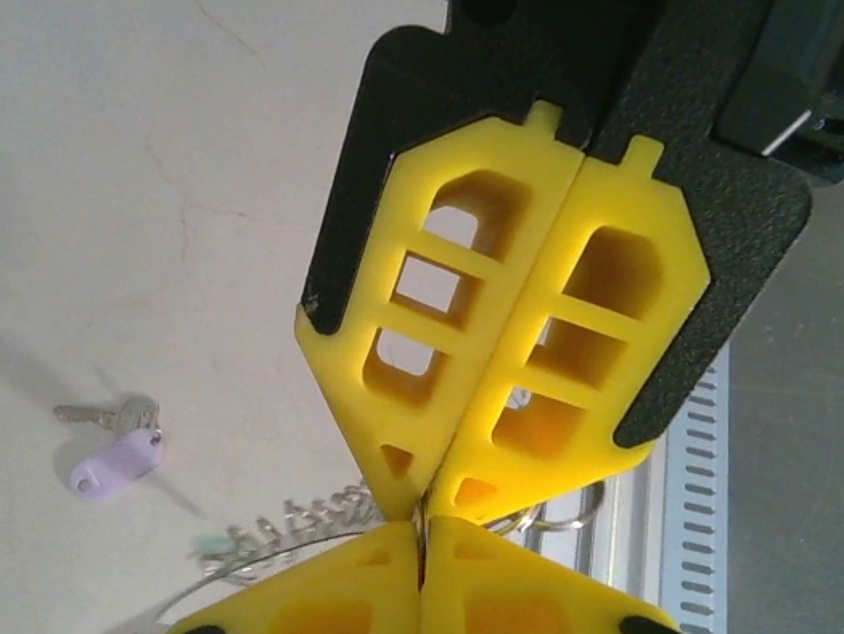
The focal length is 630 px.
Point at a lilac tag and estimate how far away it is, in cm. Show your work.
Position in the image: (134, 456)
Opposite edges: (107, 447), (129, 483)
Size in the image = sqrt((129 - 107)**2 + (483 - 447)**2) = 42 px
Real size ~ 2.2 cm
Distance = focal length * real size / size in the image = 630 * 2.2 / 42 = 33.0 cm
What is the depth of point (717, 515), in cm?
36.4
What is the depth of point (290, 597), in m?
0.070
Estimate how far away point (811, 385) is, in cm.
40.4
